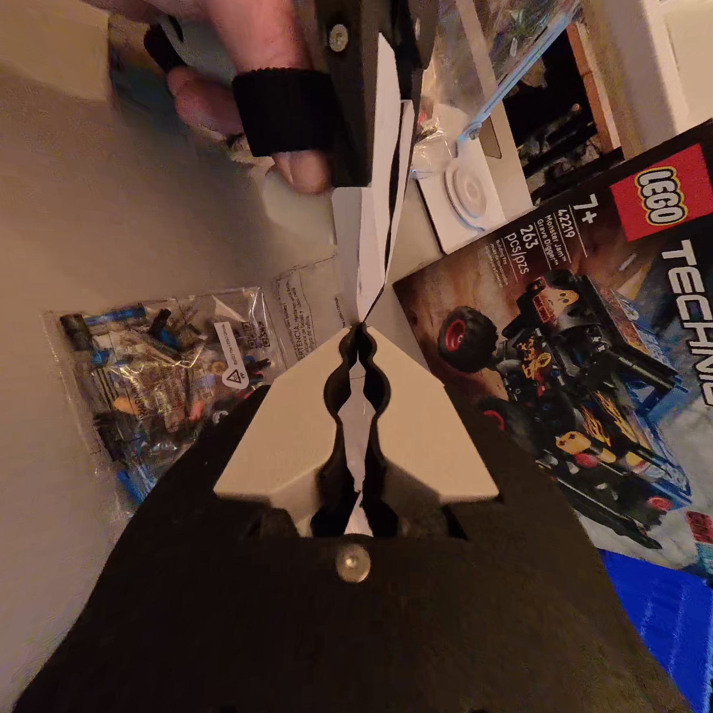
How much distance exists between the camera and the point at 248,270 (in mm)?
195

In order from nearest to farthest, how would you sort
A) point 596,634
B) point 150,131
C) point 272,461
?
1. point 596,634
2. point 272,461
3. point 150,131

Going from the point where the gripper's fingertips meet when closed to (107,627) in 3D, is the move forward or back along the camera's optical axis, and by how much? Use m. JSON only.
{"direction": "back", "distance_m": 0.107}

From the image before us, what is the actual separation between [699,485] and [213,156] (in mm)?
356

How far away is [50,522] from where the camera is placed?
0.126 meters

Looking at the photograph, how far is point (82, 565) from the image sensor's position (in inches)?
5.11

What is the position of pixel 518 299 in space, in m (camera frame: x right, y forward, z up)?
(0.108, 0.199, 0.038)

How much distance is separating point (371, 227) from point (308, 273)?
0.105 m

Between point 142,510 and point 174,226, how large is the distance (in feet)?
0.549

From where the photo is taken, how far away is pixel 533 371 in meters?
0.212

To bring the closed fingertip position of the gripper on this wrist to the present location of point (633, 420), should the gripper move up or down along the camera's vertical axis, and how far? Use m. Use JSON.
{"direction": "down", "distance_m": 0.054}

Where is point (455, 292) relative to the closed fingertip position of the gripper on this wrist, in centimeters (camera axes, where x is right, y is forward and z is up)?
(7.5, 7.6, 3.4)

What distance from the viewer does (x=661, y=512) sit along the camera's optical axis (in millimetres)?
193

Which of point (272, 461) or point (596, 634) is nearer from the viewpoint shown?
point (596, 634)

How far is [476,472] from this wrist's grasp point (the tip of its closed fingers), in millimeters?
97

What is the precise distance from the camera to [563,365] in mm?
197

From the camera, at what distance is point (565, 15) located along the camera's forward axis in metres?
0.237

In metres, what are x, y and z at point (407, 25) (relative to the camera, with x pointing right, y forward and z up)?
(0.018, 0.105, 0.116)

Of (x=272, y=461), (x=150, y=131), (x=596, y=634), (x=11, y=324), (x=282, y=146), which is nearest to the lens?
(x=596, y=634)

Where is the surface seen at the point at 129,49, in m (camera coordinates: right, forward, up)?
(-0.117, 0.154, 0.157)

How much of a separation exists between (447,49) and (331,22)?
0.883ft

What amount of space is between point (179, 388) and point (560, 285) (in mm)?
227

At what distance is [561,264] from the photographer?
0.174m

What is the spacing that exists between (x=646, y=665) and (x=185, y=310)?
0.200 m

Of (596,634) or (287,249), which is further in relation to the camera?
(287,249)

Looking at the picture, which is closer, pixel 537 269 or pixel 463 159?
pixel 537 269

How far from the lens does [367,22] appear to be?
8.2 cm
